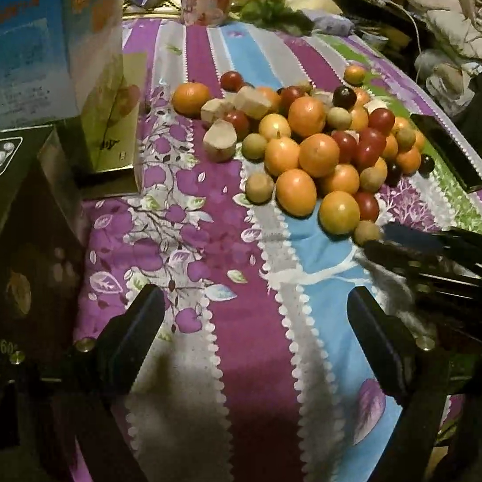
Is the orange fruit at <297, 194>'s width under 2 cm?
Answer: no
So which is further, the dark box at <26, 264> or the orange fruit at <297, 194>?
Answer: orange fruit
